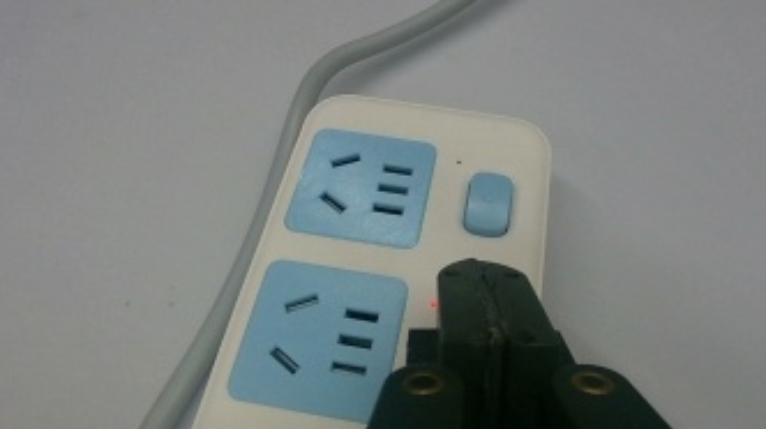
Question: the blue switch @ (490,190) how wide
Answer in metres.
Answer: About 0.011 m.

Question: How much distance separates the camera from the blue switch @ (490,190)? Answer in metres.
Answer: It's 0.128 m away.

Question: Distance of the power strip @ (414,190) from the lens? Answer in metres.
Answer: Estimated at 0.128 m.

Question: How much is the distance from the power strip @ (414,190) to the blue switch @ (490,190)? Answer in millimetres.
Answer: Looks like 19 mm.

